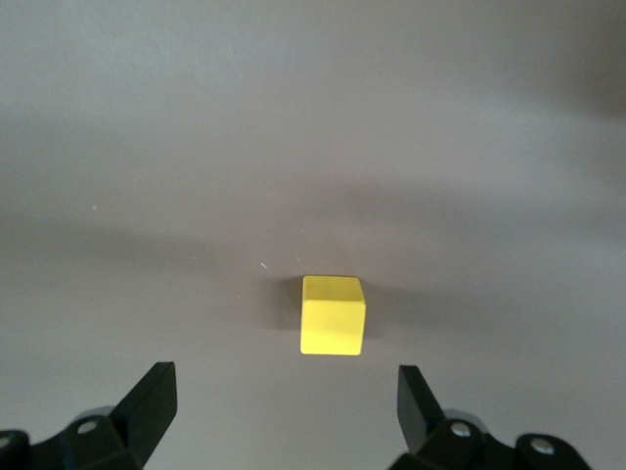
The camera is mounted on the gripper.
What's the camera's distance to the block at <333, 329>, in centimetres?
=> 30.0
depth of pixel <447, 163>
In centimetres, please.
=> 30.9
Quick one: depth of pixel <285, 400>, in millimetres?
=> 380
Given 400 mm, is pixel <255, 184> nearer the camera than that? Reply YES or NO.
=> YES
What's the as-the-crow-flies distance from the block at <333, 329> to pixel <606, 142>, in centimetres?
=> 27.0
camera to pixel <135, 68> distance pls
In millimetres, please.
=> 283
